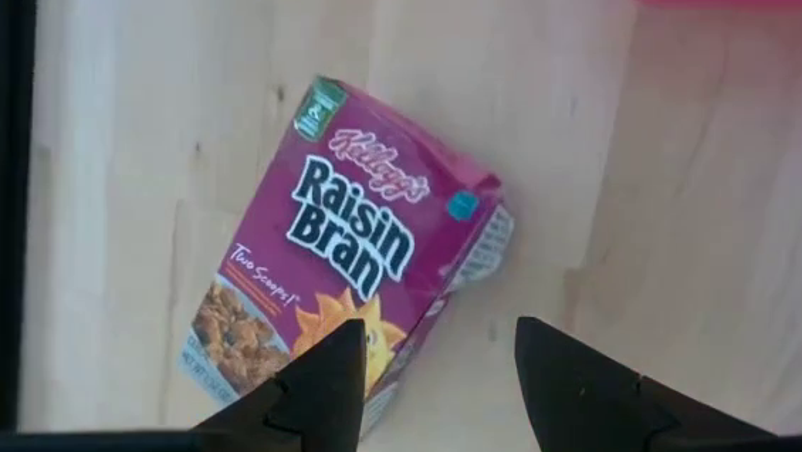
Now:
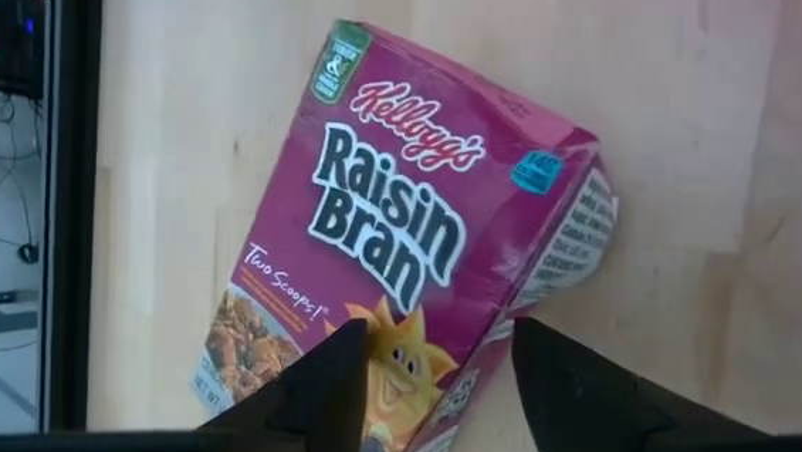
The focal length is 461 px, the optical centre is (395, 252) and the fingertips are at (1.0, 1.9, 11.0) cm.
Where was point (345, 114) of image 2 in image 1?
[324, 150]
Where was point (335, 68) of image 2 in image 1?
[316, 114]
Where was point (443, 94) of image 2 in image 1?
[399, 144]
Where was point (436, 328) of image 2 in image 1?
[389, 310]
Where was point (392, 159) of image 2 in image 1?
[361, 188]
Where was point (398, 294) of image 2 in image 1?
[359, 286]
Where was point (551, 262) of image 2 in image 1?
[469, 264]
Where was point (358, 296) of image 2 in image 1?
[326, 287]
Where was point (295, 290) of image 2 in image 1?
[273, 282]
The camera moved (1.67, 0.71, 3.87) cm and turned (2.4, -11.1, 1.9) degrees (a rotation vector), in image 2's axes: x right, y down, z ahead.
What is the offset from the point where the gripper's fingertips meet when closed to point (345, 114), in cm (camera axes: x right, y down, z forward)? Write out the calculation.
Match in image 1: (324, 150)
Lens distortion: small
Without the rotation = (324, 150) rotated by (-2.4, 11.1, -1.9) degrees = (411, 172)
Parallax in x = 411 - 345 = 66 px
Pixels from centre = 411 - 395 = 16 px
Depth = (focal length * move right - pixels from centre * move ahead) / parallax = (461 * 1.67 - 16 * 3.87) / 66 = (769.87 - 61.92) / 66 = 707.95 / 66 = 10.7 cm
Right of the camera = (x - centre x) * depth / focal length = (345 - 395) * 10.7 / 461 = -1.2 cm
Down from the camera = (y - centre y) * depth / focal length = (114 - 252) * 10.7 / 461 = -3.2 cm
From the fingertips = (right, down, depth) - fingertips = (-1.2, -3.2, 10.7) - (1.0, 1.9, 11.0) = (-2.2, -5.1, -0.3) cm
Between the fingers? no
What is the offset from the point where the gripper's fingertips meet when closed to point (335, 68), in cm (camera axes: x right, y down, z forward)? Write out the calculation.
Match in image 1: (316, 114)
Lens distortion: small
Without the rotation = (316, 114) rotated by (-2.4, 11.1, -1.9) degrees = (402, 138)
Parallax in y = 138 - 68 = 70 px
Pixels from centre = 138 - 252 = -114 px
Depth = (focal length * move down - pixels from centre * move ahead) / parallax = (461 * 0.71 - (-114) * 3.87) / 70 = (327.31 - (-441.18)) / 70 = 768.49 / 70 = 11.0 cm
Right of the camera = (x - centre x) * depth / focal length = (335 - 395) * 11.0 / 461 = -1.4 cm
Down from the camera = (y - centre y) * depth / focal length = (68 - 252) * 11.0 / 461 = -4.4 cm
From the fingertips = (right, down, depth) - fingertips = (-1.4, -4.4, 11.0) - (1.0, 1.9, 11.0) = (-2.4, -6.3, 0.0) cm
Between the fingers? no
